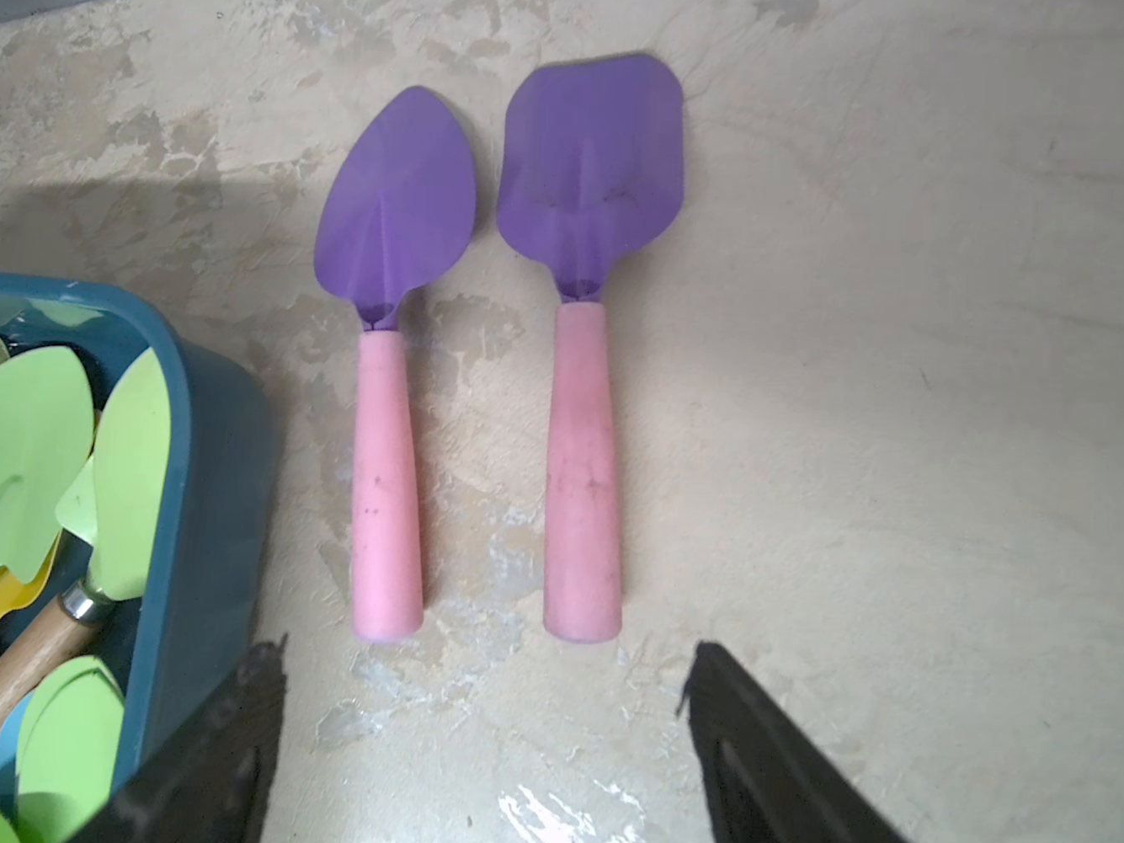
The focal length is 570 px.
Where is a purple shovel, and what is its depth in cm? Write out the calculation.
Position in the image: (398, 215)
Edges: (351, 567), (414, 87)
Apparent size = sqrt((414 - 351)**2 + (567 - 87)**2) = 484 px
Physical size ~ 19.0 cm
Distance from the camera = focal length * physical size / apparent size = 570 * 19.0 / 484 = 22.4 cm
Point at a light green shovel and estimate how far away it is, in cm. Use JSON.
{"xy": [135, 425], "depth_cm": 23.4}
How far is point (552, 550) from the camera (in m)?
0.181
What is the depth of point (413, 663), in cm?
21.2
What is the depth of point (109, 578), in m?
0.236
